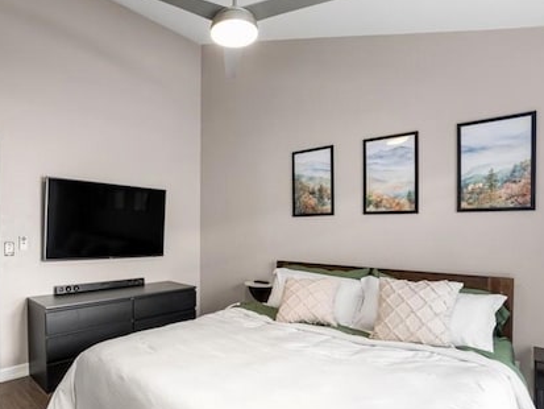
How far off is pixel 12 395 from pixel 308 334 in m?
2.47

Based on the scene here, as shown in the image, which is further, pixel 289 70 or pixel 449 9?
pixel 289 70

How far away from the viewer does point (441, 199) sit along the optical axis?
3.21 metres

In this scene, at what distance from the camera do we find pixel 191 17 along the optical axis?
4185mm

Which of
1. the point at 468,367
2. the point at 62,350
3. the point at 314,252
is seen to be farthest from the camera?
the point at 314,252

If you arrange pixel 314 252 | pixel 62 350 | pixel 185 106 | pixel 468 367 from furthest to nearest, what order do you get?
pixel 185 106
pixel 314 252
pixel 62 350
pixel 468 367

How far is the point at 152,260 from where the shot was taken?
4258 millimetres

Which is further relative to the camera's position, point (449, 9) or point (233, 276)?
point (233, 276)

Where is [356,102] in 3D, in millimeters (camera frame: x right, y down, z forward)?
(763, -945, 3675)

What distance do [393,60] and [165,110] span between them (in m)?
2.58

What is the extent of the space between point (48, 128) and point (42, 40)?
32.6 inches

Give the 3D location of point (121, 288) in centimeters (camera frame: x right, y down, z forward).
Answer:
(-167, 93, 382)

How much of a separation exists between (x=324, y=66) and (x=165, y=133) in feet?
6.56

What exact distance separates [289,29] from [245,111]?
99 cm

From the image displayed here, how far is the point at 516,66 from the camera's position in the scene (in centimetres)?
299

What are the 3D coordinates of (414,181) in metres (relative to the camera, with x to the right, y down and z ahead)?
(1.18, -0.18, 3.34)

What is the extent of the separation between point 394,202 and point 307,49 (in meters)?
1.81

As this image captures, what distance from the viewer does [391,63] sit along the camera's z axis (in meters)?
3.51

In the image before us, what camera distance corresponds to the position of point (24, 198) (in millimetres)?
3135

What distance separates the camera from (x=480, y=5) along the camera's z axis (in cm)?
286

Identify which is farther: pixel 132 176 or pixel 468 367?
pixel 132 176

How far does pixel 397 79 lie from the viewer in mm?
3478

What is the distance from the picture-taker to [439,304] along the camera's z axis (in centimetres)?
251
